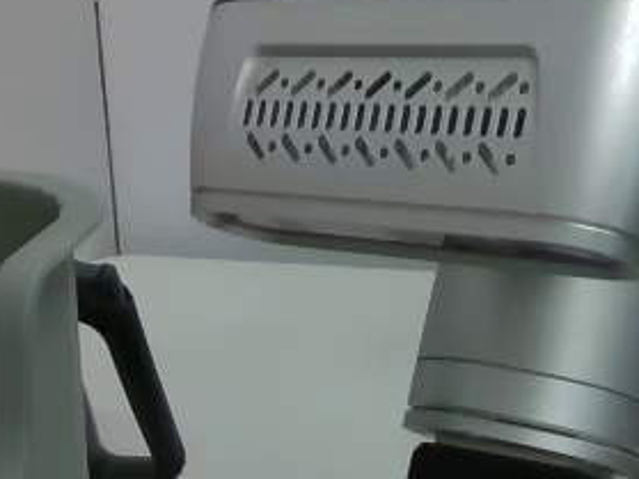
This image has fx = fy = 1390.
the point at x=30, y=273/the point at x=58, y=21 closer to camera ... the point at x=30, y=273
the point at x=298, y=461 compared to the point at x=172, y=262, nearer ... the point at x=298, y=461
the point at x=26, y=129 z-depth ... 32.3 in
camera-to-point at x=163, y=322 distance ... 31.1 in
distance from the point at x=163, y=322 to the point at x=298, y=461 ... 7.9 in
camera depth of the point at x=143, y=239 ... 36.8 in
